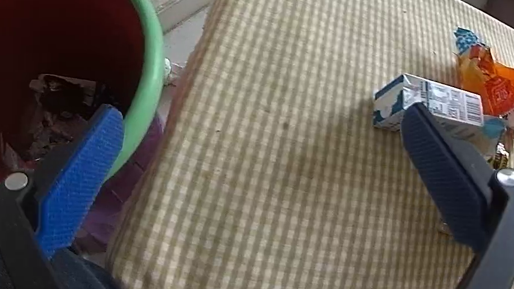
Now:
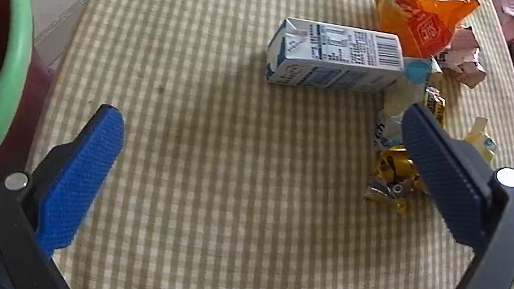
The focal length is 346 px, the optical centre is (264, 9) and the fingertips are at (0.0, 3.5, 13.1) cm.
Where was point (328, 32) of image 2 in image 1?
[433, 89]
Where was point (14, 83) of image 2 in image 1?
[149, 105]
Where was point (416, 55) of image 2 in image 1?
[490, 113]
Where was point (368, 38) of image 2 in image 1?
[460, 97]
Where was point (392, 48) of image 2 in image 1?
[476, 106]
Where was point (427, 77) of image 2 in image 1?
[500, 133]
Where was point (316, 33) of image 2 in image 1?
[424, 89]
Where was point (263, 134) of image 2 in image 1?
[368, 172]
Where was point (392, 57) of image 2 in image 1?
[476, 114]
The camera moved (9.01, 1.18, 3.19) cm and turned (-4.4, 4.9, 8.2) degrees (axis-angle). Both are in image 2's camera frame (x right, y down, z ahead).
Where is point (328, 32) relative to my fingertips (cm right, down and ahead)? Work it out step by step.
In image 1: (433, 89)
Lens distortion: too large to triangulate
Depth by eye ≈ 27.8 cm
Right of the camera = (x − centre x) × depth ÷ focal length = (328 − 264) × 27.8 ÷ 346 = 5.1 cm
Down from the camera = (y − centre y) × depth ÷ focal length = (32 − 9) × 27.8 ÷ 346 = 1.8 cm
From the fingertips = (right, down, depth) − fingertips = (5.1, 1.8, 27.8) − (0.0, 3.5, 13.1) = (5.1, -1.7, 14.7) cm
Would closing now pinch that exact spot? no
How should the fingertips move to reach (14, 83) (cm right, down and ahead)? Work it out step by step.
In image 1: (149, 105)
Lens distortion: too large to triangulate
Depth by eye ≈ 20.1 cm
Right of the camera ≈ -18.4 cm
Down from the camera ≈ 5.4 cm
From the fingertips = (right, down, depth) − fingertips = (-18.4, 5.4, 20.1) − (0.0, 3.5, 13.1) = (-18.4, 1.9, 7.0) cm
Would closing now pinch that exact spot? no
